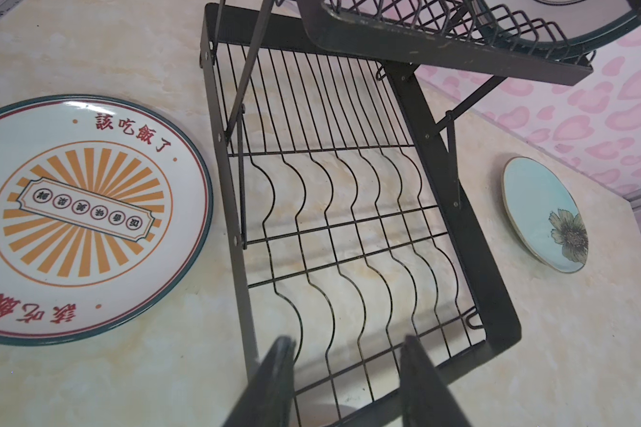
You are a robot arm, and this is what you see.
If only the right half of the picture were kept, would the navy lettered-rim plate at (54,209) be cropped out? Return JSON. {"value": "yes"}
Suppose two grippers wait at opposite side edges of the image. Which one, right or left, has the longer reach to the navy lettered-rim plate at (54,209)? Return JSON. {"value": "right"}
